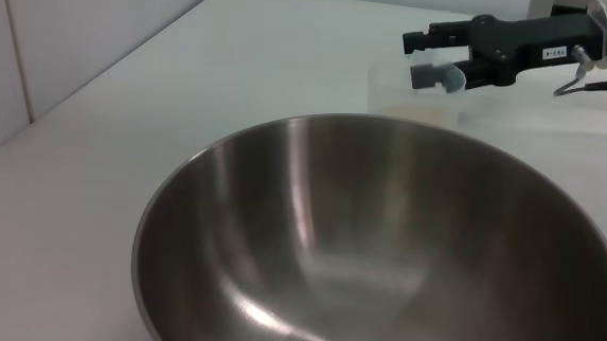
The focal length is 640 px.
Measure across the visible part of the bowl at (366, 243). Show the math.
Real size: about 21.5 cm
Edge pixels: (137, 231), (599, 231)
Size in the image = 599 - 137 = 462 px
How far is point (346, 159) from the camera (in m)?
0.413
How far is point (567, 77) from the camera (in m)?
0.643
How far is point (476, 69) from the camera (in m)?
0.534
